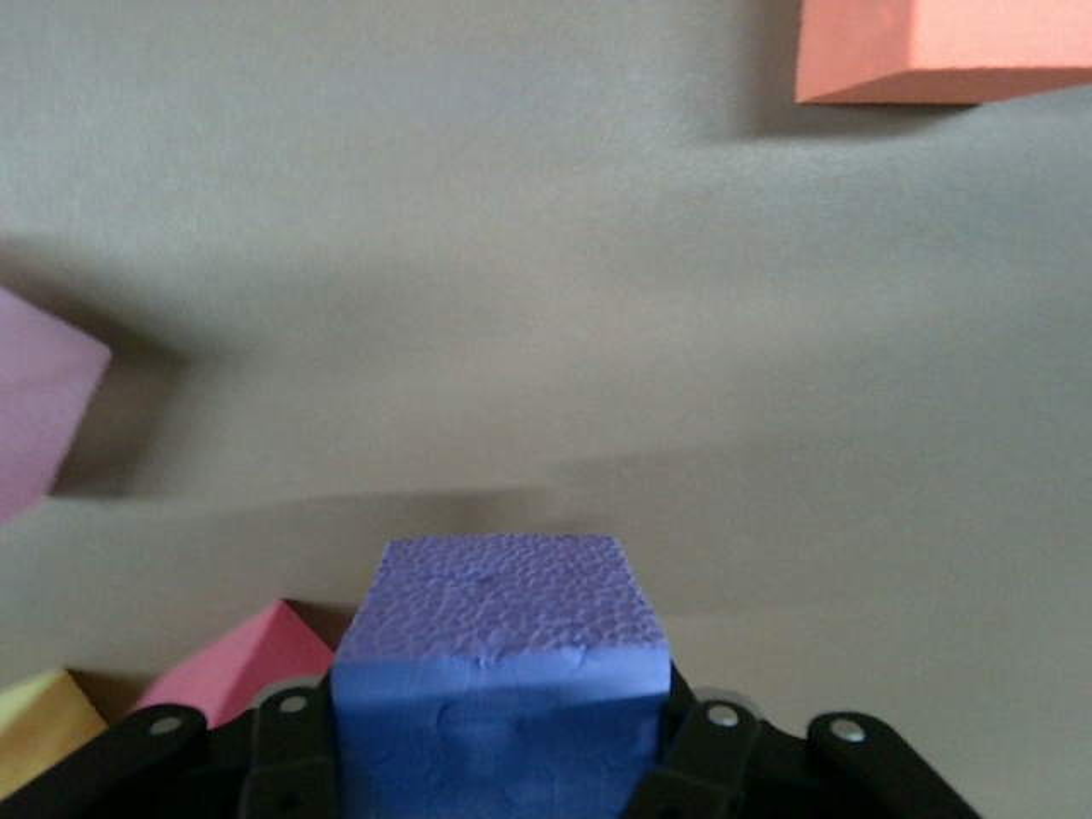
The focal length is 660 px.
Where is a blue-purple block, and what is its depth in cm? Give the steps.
Location: (502, 664)
Opposite edges: (331, 676), (669, 676)
Size in the image = 669 - 331 = 338 px
Real size ~ 5.6 cm
Distance from the camera = focal length * real size / size in the image = 660 * 5.6 / 338 = 10.9 cm
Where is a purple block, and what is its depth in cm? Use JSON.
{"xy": [52, 365], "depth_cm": 17.8}
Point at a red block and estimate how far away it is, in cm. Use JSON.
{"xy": [275, 647], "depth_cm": 21.6}
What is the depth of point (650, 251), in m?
0.203
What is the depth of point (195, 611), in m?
0.233
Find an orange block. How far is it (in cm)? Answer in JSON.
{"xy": [934, 52], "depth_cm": 13.6}
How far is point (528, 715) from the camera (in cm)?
11.0
